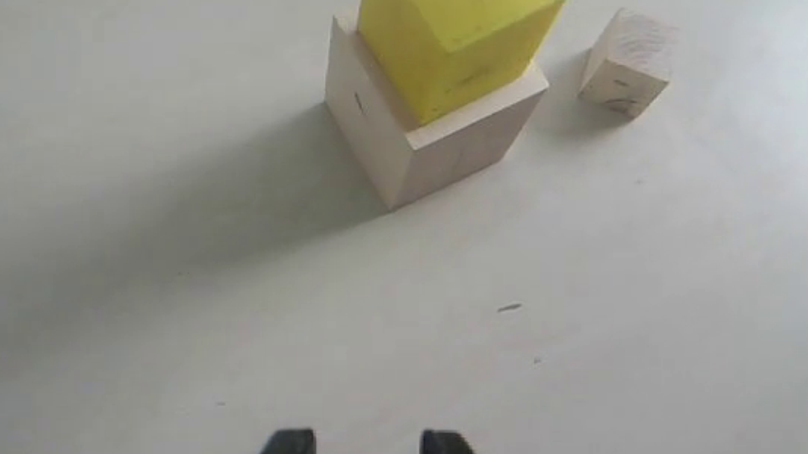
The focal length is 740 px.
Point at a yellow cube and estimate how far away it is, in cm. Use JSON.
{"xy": [453, 26], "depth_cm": 29.7}
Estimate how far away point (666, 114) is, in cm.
46.1
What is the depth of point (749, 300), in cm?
42.9
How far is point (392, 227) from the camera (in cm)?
42.1
